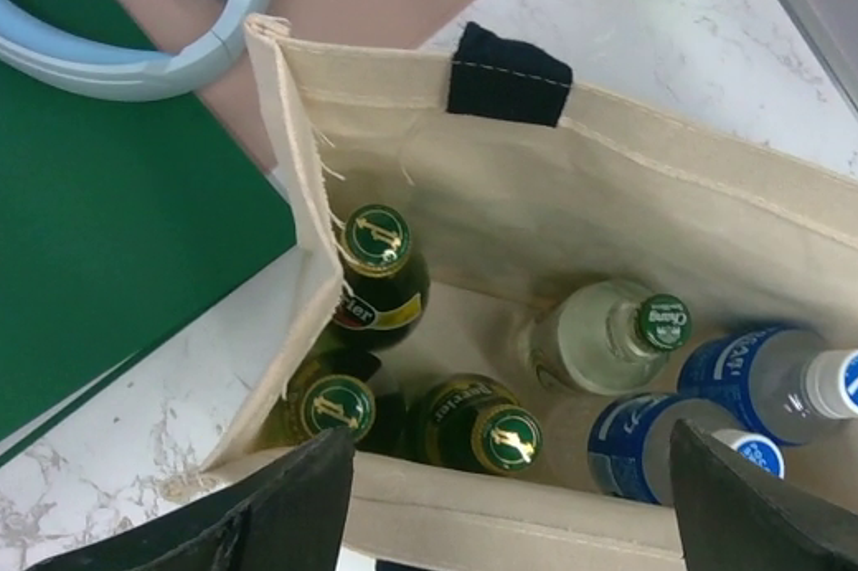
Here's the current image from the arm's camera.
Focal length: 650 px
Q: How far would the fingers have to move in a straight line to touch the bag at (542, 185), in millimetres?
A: The gap is 152 mm.
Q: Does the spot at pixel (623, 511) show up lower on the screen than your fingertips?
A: Yes.
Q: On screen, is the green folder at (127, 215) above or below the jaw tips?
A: In the image, the green folder at (127, 215) is above the jaw tips.
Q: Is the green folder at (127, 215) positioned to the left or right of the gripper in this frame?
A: Left for the green folder at (127, 215).
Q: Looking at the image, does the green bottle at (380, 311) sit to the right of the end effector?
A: no
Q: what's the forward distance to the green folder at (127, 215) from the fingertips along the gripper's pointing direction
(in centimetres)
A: Approx. 22 cm.
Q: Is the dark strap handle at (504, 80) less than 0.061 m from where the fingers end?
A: no
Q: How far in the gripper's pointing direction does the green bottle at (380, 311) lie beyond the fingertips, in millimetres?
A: The green bottle at (380, 311) is 138 mm ahead.
